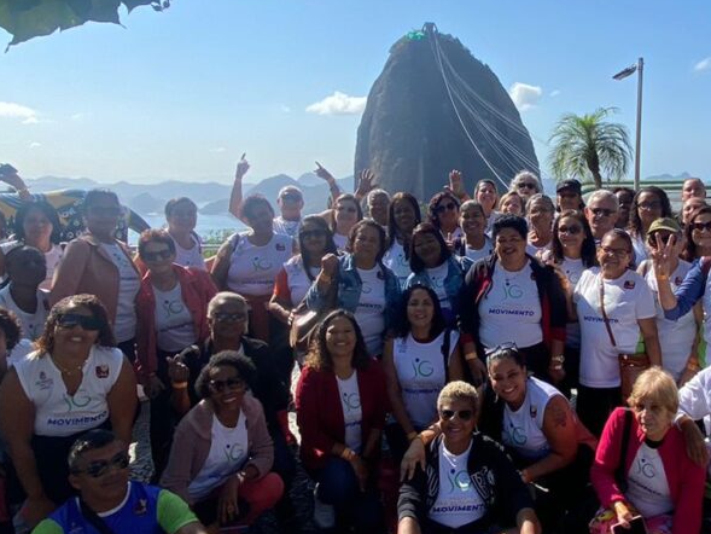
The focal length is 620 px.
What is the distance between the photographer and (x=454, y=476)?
375 cm

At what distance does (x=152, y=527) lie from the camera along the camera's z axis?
3.65m

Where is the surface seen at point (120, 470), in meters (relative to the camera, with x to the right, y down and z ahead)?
(-1.15, 1.04, 3.53)

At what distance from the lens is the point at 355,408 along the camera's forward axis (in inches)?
184

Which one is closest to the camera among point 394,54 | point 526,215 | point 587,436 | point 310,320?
point 587,436

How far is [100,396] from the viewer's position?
173 inches

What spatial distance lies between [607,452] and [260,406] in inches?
95.7

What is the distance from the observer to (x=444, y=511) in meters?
3.76

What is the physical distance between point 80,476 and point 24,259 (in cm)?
224

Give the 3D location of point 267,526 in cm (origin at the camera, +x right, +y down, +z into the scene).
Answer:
(-61, 195, 496)

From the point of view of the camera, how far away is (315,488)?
4.82 meters

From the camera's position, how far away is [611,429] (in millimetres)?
3579

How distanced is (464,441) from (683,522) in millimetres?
1349

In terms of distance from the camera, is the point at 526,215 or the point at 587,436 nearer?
the point at 587,436

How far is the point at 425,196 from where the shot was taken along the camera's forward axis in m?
54.9

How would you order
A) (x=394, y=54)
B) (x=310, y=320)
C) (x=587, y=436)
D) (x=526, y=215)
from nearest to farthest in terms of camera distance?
(x=587, y=436)
(x=310, y=320)
(x=526, y=215)
(x=394, y=54)

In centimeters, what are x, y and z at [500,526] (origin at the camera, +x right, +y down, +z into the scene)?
(89, 156, 367)

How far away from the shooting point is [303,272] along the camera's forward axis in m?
5.73

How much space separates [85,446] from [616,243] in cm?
343

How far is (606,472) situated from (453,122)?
5610 centimetres

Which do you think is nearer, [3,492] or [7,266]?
[3,492]

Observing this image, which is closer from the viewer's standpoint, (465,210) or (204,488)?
(204,488)

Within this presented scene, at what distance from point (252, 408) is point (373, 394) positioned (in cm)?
84
